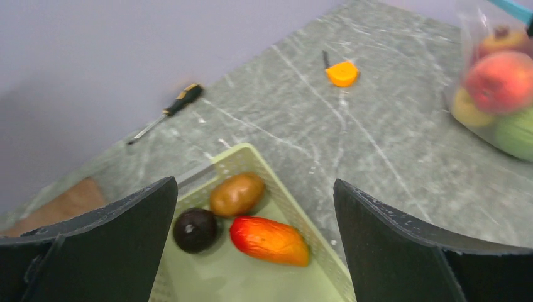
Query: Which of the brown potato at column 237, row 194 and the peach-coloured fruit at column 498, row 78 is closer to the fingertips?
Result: brown potato
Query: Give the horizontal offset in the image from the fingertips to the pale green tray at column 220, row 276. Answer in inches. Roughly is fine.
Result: 2 to the left
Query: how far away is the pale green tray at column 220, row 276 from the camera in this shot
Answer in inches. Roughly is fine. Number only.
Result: 15
